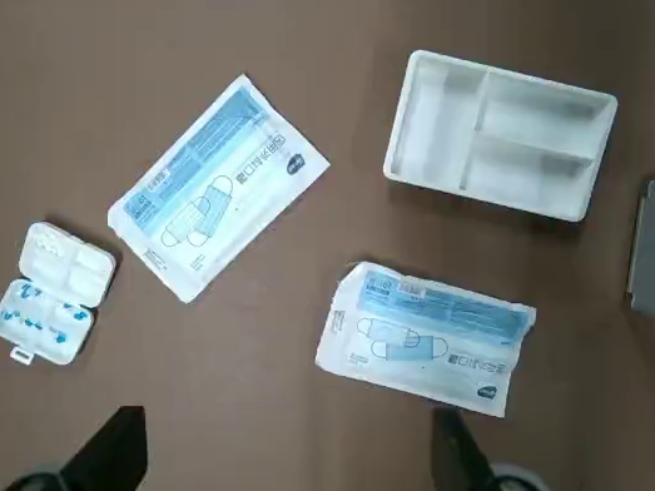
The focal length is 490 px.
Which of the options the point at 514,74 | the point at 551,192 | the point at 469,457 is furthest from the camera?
the point at 551,192

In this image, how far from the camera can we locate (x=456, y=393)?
1.969ft

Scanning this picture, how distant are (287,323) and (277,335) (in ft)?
0.063

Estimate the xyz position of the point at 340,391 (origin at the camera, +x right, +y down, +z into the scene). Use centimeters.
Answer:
(1.6, 18.5, 61.0)

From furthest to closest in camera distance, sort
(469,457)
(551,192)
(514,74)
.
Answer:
(551,192) > (514,74) > (469,457)

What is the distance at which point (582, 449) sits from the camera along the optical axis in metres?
0.616

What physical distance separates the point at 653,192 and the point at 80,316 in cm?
69.5

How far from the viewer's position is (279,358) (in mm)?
606

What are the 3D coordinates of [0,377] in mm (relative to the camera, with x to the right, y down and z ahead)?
(-424, 171, 612)

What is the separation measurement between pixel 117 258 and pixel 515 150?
50.0cm

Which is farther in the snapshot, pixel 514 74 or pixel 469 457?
pixel 514 74

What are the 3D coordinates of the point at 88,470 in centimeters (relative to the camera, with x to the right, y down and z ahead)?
(-5.3, 5.0, 10.4)

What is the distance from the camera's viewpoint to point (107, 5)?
566 millimetres

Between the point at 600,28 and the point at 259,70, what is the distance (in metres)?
0.395

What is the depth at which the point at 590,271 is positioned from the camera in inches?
23.37

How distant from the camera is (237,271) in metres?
0.596

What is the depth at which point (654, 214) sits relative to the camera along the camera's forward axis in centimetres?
55.0

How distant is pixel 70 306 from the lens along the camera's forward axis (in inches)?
23.38

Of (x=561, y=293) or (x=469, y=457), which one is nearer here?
(x=469, y=457)

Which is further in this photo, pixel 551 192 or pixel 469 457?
pixel 551 192

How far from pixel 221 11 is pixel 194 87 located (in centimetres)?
9.1

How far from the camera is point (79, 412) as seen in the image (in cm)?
61.6

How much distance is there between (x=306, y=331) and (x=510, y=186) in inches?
11.92
